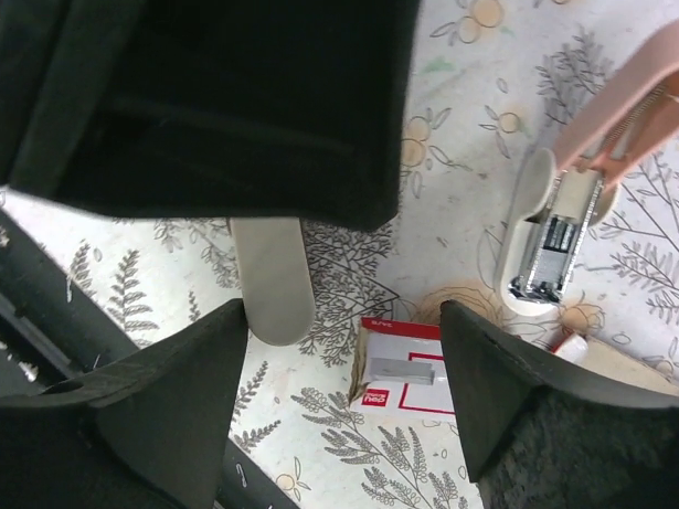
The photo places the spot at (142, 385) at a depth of 8cm.
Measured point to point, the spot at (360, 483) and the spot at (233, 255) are 12cm apart.
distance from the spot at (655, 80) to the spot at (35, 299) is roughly 24cm
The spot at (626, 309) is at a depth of 19cm.
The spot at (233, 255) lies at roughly 18cm from the camera.
